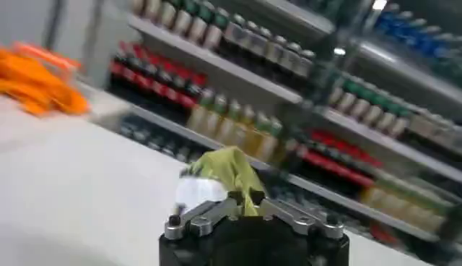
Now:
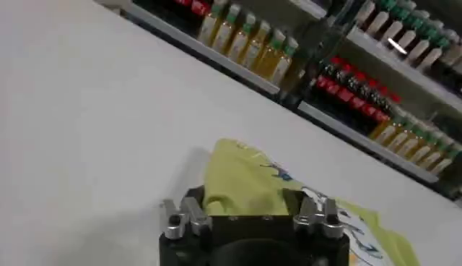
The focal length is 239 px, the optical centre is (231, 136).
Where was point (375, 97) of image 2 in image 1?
[356, 164]
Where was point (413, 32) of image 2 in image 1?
[378, 106]
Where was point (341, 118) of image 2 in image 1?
[330, 186]
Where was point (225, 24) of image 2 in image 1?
[213, 113]
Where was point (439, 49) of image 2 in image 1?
[402, 118]
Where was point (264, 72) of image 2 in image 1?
[252, 151]
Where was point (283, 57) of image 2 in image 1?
[269, 137]
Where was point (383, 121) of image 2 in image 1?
[369, 185]
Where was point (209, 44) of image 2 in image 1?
[200, 132]
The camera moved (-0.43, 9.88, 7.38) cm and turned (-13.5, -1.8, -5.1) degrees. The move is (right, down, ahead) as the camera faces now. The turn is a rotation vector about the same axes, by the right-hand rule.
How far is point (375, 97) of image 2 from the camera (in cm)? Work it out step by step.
Match in image 1: (356, 164)
Lens distortion: small
Without the rotation = (356, 164) rotated by (13.5, 1.8, 5.1) degrees = (365, 119)
Shift in y = 119 - 97 = 22 px
Pixels from centre = 119 - 136 = -17 px
Depth = (focal length · move down - pixels from centre · move ahead) / shift = (239 · 9.88 - (-17) · 7.38) / 22 = (2361.32 - (-125.46)) / 22 = 2486.78 / 22 = 113.0 cm
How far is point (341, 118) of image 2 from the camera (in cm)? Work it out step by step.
Match in image 1: (330, 186)
Lens distortion: small
Without the rotation = (330, 186) rotated by (13.5, 1.8, 5.1) degrees = (334, 138)
Shift in y = 138 - 118 = 20 px
Pixels from centre = 138 - 136 = 2 px
Depth = (focal length · move down - pixels from centre · move ahead) / shift = (239 · 9.88 - 2 · 7.38) / 20 = (2361.32 - 14.76) / 20 = 2346.56 / 20 = 117.3 cm
